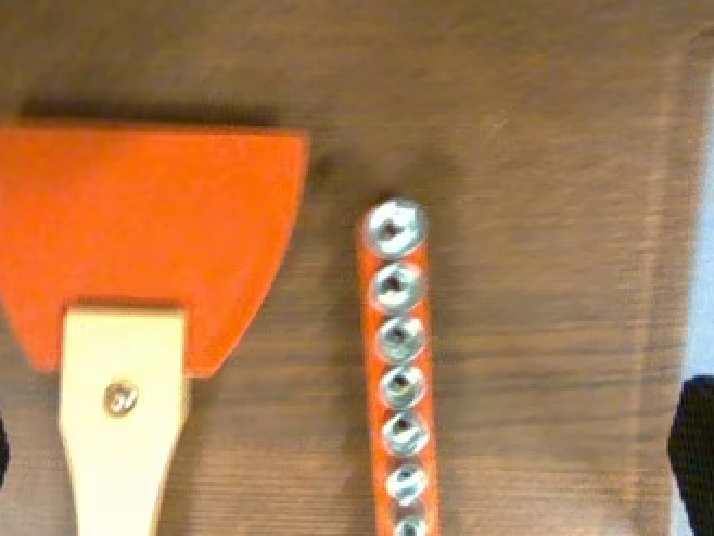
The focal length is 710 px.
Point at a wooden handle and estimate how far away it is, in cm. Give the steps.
Position in the image: (120, 341)
Endpoints: (61, 431), (179, 431)
Span in the image = 179 − 61 = 118 px
Physical span ≈ 3.3 cm
Distance from the camera = focal length × physical span / span in the image = 710 × 3.3 / 118 = 19.9 cm
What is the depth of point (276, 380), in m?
0.215
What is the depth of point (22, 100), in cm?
22.5
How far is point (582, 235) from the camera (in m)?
0.220
